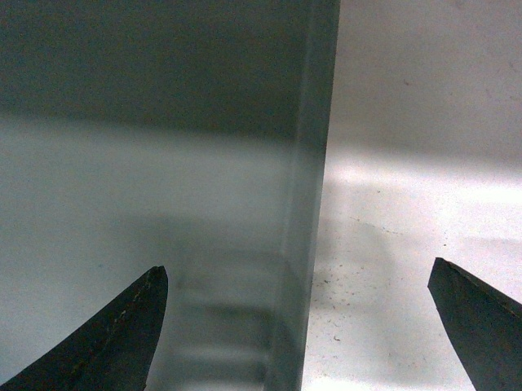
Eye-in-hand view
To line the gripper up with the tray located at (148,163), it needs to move 5 cm to the left.
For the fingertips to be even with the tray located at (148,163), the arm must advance 3 cm.
